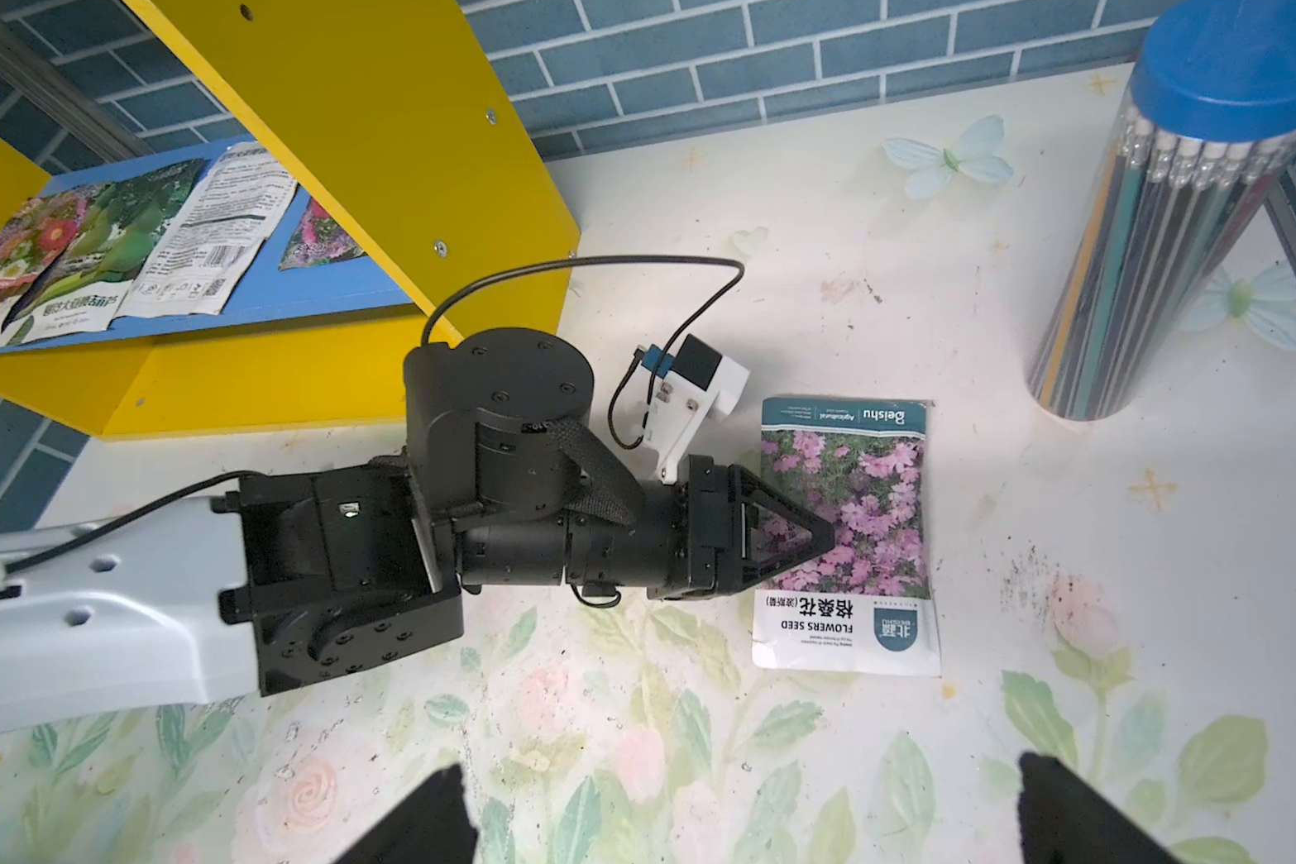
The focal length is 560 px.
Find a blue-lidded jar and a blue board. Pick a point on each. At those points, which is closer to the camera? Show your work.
Blue-lidded jar: pixel (1247, 64), depth ≈ 20.7 cm
Blue board: pixel (337, 288), depth ≈ 37.5 cm
Compare the depths: 20.7 < 37.5
Closer: blue-lidded jar
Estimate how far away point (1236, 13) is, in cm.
21.9
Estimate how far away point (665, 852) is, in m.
0.319
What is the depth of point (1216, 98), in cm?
20.4
